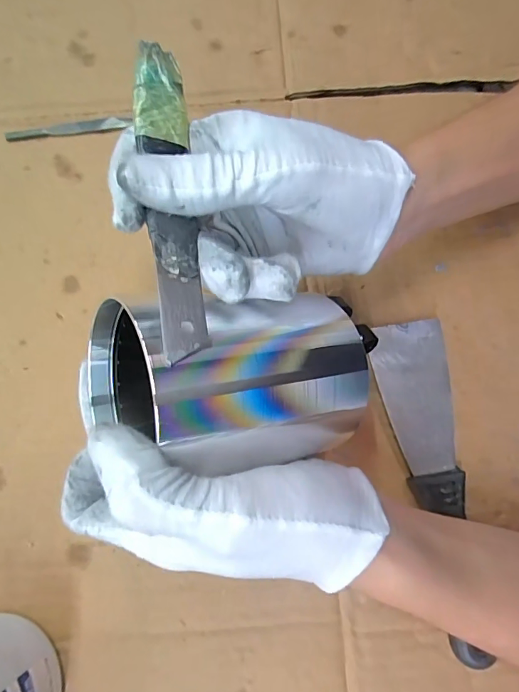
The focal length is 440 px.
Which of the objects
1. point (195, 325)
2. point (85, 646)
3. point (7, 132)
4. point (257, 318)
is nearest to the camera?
point (195, 325)

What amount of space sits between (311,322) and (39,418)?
18.4 centimetres

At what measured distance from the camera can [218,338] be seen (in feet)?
0.621

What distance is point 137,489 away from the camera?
13.5 centimetres

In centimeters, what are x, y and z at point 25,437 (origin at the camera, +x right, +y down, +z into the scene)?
(-14.7, 5.7, 27.6)

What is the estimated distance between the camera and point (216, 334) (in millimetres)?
188

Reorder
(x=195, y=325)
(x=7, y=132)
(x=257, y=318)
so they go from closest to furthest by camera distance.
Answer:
(x=195, y=325), (x=257, y=318), (x=7, y=132)

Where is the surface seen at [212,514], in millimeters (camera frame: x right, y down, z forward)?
(-15, 55, 144)

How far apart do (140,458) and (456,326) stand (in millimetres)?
223

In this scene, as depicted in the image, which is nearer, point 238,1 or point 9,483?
point 9,483

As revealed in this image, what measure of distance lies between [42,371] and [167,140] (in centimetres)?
17.8

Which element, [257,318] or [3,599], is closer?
[257,318]

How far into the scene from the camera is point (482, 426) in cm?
27.4

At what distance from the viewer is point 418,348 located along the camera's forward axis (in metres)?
0.274

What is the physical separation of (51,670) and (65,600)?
3.2cm

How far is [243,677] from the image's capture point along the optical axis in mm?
246

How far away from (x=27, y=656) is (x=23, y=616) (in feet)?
0.112

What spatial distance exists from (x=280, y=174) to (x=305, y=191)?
0.012m

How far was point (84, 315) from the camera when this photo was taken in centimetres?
29.0

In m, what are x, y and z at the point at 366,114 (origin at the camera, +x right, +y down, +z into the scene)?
(0.078, -0.170, 0.318)

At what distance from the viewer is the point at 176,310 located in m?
0.161

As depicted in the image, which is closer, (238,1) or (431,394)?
(431,394)

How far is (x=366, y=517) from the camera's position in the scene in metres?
0.172
